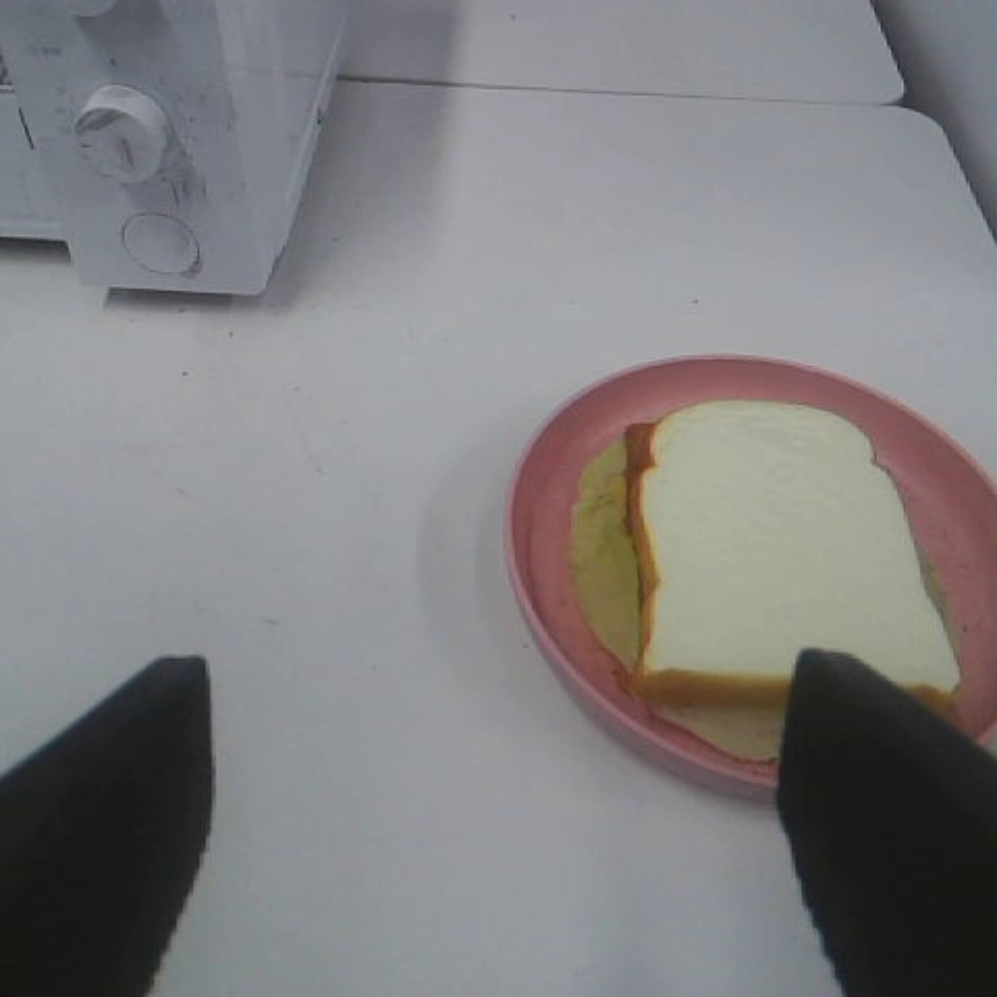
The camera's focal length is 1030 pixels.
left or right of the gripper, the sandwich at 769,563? right
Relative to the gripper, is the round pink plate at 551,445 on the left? no
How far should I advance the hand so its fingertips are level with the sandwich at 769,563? 0.236 m
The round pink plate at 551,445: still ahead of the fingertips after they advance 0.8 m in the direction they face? no
